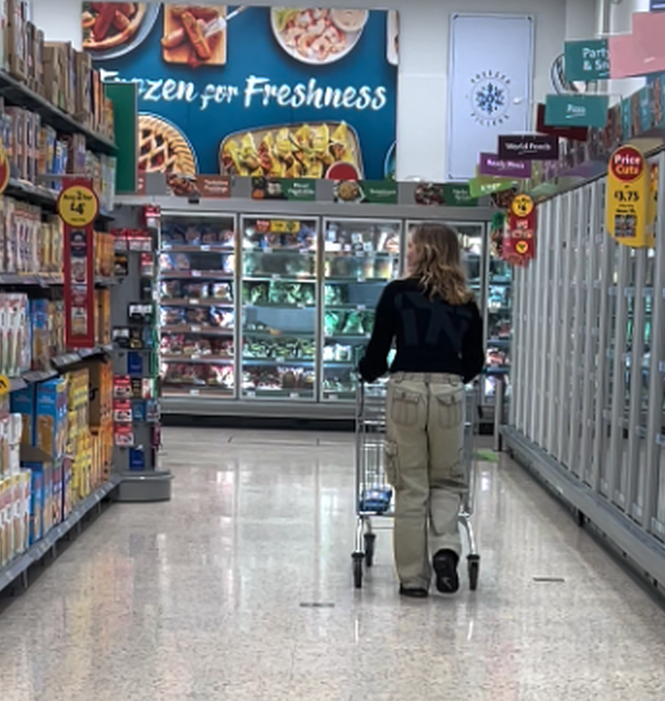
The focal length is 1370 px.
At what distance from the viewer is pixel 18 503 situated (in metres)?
6.45

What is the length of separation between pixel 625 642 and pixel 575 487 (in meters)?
2.87

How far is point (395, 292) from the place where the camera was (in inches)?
259

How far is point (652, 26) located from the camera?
6981 mm

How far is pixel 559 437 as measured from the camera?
32.2 feet

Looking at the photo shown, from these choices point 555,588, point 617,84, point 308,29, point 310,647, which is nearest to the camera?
point 310,647

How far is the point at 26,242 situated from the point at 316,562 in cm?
226

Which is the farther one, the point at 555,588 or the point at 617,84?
the point at 617,84

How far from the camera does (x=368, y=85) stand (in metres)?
15.6

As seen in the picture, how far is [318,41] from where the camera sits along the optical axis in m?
15.5

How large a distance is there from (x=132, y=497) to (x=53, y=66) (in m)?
3.15

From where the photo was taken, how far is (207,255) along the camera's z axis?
14499 millimetres

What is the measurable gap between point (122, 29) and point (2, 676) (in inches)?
452

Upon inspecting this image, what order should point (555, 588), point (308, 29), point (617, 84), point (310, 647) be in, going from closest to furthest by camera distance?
point (310, 647) → point (555, 588) → point (617, 84) → point (308, 29)

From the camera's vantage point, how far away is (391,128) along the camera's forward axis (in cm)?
1566

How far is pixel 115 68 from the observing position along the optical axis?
51.2 ft

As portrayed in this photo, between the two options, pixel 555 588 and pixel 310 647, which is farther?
pixel 555 588

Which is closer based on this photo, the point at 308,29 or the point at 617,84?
the point at 617,84

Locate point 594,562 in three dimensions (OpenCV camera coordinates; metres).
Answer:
(1.42, 1.15, 7.49)

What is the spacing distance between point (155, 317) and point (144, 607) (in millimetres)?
3463

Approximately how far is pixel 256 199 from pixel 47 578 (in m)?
7.56

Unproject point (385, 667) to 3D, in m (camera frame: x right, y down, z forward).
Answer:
(0.21, 1.22, 5.41)

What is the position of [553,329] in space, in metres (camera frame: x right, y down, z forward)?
(1.66, -0.16, 10.24)
